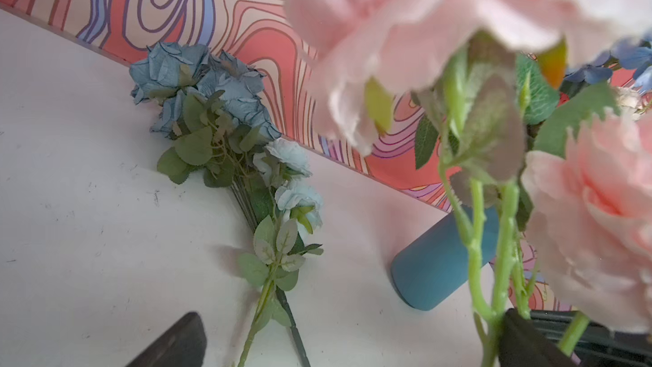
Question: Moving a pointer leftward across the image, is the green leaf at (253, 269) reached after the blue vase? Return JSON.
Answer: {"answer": "yes"}

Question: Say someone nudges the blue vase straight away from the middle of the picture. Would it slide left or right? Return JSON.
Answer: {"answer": "right"}

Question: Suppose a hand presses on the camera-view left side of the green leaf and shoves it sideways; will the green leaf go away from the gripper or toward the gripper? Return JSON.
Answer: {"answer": "toward the gripper"}

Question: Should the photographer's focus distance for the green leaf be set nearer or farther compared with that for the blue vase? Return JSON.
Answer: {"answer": "nearer"}

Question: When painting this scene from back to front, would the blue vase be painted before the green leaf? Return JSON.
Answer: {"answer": "yes"}

